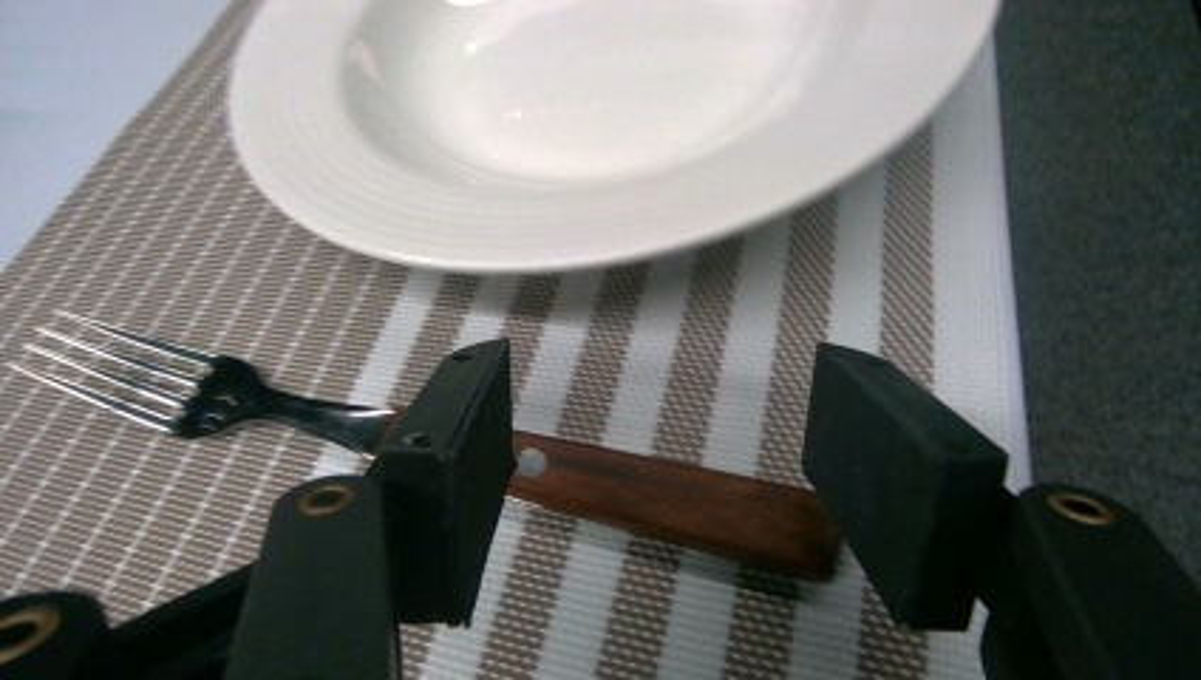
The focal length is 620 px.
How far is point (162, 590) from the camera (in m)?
0.141
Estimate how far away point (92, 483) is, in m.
0.159
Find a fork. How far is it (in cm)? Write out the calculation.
Position in the image: (194, 389)
Edge pixels: (191, 436), (213, 354)
Apparent span = sqrt((213 - 191)**2 + (436 - 354)**2) = 85 px
Physical span ~ 2.3 cm
Depth = focal length * physical span / apparent span = 620 * 2.3 / 85 = 16.8 cm
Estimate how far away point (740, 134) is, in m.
0.163
